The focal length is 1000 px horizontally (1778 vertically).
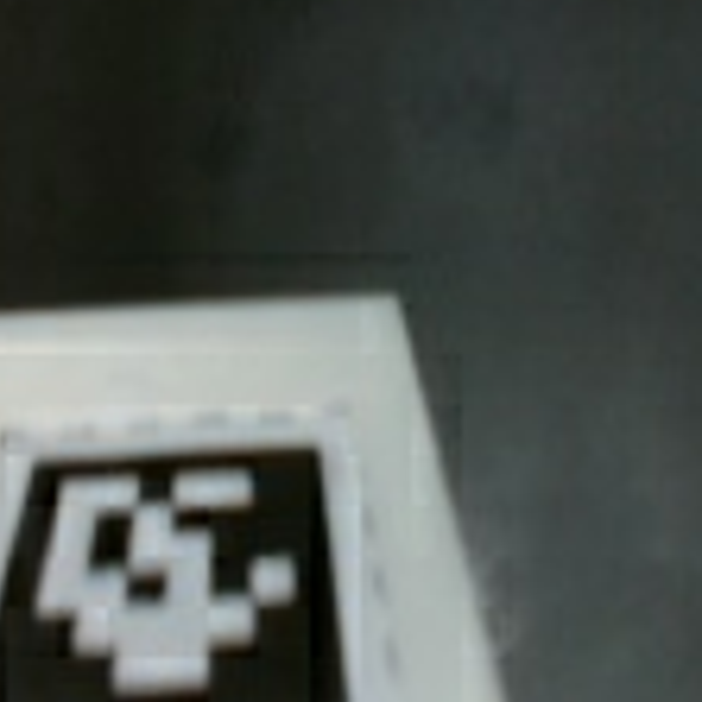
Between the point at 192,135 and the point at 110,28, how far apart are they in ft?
0.04

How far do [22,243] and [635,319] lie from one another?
0.08 m

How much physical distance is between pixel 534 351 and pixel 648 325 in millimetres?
15

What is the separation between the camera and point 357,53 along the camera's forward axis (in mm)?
125

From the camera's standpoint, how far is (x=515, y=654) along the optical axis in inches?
5.78

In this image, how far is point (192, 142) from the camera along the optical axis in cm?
12.5

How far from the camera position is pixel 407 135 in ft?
0.42

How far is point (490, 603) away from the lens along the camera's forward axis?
0.474 feet

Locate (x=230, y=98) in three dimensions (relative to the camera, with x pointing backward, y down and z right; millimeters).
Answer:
(-124, -18, -15)

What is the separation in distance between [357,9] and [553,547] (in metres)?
0.05

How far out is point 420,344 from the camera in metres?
0.14

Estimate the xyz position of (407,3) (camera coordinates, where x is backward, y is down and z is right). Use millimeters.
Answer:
(-124, -24, 7)

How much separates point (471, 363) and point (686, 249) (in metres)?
0.03

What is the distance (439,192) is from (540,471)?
28mm

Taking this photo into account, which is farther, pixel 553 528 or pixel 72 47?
pixel 553 528

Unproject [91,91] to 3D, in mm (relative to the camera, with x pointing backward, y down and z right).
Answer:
(-122, -18, -32)

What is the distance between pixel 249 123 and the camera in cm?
12.5

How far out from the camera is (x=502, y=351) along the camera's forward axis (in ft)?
0.45

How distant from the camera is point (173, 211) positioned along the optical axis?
4.98 inches
